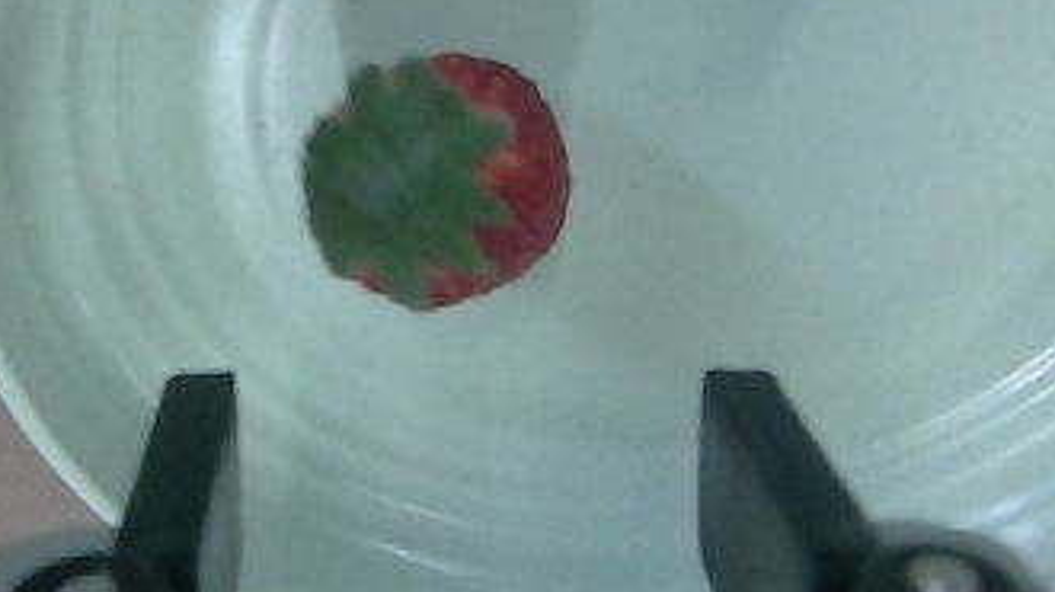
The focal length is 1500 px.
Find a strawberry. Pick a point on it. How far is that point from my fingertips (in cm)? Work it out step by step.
Where the fingertips would meet: at (475, 445), depth ~ 15.9 cm
Strawberry: at (439, 168), depth ~ 19.3 cm
Ahead = object depth - fingertip depth = 19.3 - 15.9 = 3.4 cm
Right of the fingertips ~ -0.2 cm
Down from the fingertips ~ -2.8 cm
Total distance = sqrt(ahead**2 + right**2 + down**2) = sqrt(3.4**2 + (-0.2)**2 + (-2.8)**2) = 4.4 cm
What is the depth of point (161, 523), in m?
0.121
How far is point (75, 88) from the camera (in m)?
0.183
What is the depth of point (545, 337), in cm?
22.0
